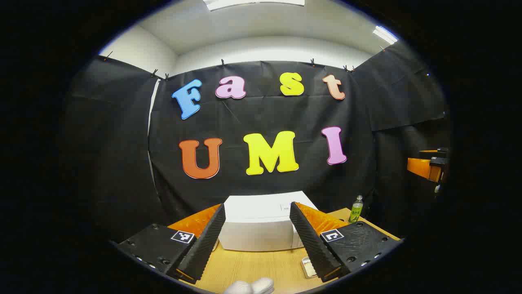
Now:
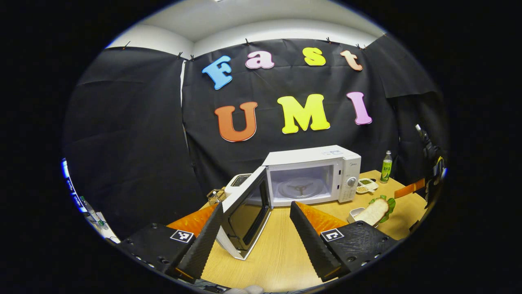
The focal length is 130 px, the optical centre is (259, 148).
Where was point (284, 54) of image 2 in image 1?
[259, 80]
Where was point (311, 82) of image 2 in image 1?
[283, 116]
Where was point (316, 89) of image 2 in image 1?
[288, 124]
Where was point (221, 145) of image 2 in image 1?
[184, 179]
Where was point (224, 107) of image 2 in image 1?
[188, 141]
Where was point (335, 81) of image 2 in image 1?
[311, 113]
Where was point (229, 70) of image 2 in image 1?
[198, 98]
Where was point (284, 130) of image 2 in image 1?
[248, 172]
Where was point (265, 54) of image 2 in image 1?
[238, 81]
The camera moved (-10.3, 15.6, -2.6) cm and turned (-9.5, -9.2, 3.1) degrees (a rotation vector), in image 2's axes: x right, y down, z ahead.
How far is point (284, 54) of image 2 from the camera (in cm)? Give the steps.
In image 1: (259, 80)
Lens distortion: too large to triangulate
Depth ≈ 75.4 cm
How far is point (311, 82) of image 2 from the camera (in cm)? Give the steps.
In image 1: (283, 116)
Lens distortion: too large to triangulate
Depth ≈ 77.6 cm
